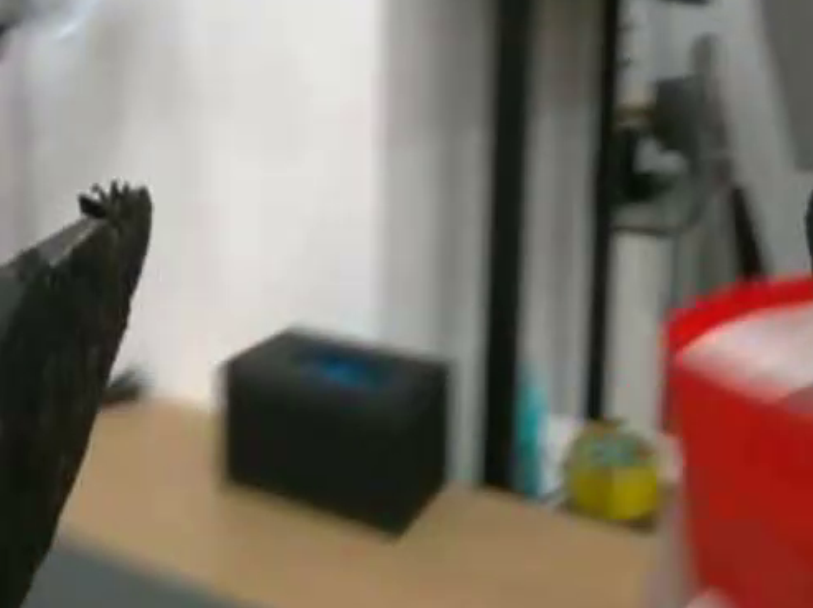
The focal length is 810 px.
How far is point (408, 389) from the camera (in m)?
0.747
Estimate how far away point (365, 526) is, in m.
0.732
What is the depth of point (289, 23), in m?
0.864
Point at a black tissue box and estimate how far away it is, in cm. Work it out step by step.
Position in the image: (333, 419)
Opposite edges: (225, 401), (446, 454)
Span in the image = √((446 − 225)² + (454 − 401)²) = 227 px
True span ≈ 21.8 cm
Depth = focal length × true span / span in the image = 810 × 21.8 / 227 = 77.8 cm
